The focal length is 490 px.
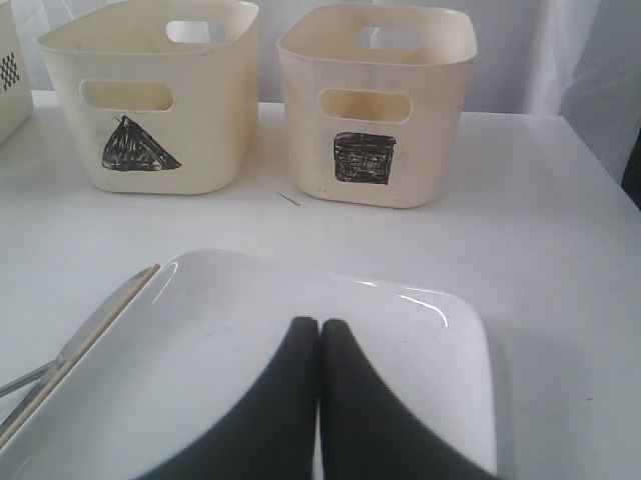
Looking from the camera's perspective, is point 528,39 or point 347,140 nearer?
point 347,140

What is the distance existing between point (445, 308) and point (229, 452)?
0.35 meters

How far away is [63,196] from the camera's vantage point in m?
0.55

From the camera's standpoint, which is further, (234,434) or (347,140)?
(347,140)

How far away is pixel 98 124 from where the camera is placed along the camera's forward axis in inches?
19.23

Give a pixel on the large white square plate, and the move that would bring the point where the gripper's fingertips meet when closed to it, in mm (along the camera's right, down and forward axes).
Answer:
(201,341), offset (-87, 59, 251)

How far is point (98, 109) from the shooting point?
476 mm

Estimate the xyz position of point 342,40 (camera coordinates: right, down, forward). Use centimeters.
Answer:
(3.0, -23.4, 64.3)

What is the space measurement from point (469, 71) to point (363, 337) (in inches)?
9.75

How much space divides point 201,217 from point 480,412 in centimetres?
32.5

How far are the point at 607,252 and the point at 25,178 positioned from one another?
63.1cm

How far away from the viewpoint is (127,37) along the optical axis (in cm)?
62.2

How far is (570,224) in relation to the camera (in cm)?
50.5

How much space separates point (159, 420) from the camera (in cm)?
31.6

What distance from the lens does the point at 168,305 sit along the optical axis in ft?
1.31

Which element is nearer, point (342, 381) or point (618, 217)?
point (342, 381)

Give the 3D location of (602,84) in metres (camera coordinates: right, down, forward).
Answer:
(0.405, -0.195, 0.713)

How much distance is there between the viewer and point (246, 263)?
0.43m
